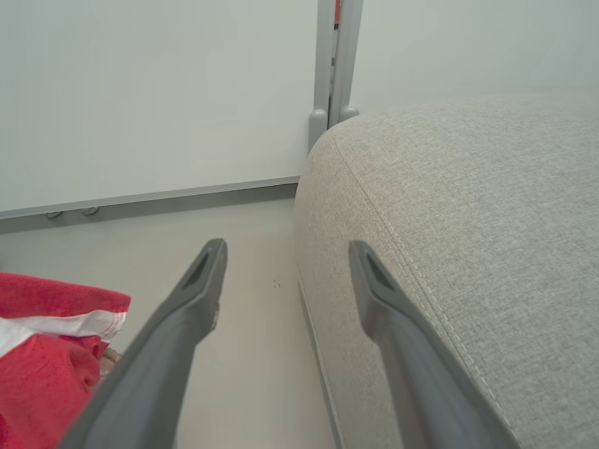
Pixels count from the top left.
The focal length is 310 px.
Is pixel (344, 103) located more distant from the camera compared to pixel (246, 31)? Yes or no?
yes
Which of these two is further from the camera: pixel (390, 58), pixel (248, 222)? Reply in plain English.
Depth comparison of pixel (390, 58) and pixel (248, 222): the farther is pixel (248, 222).
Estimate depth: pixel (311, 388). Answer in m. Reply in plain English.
From the lens, pixel (311, 388) is about 0.47 m away.
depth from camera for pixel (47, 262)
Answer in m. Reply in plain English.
Pixel (47, 262) appears at a camera distance of 0.63 m.
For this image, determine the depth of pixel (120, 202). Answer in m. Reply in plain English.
From where the picture was taken, pixel (120, 202) is about 0.68 m away.
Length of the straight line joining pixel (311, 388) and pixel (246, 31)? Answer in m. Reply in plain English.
The distance of pixel (311, 388) from pixel (246, 31) is about 0.60 m.
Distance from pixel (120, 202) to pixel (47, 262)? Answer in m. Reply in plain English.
Taking depth into account, pixel (47, 262) and pixel (120, 202) are 0.20 m apart.
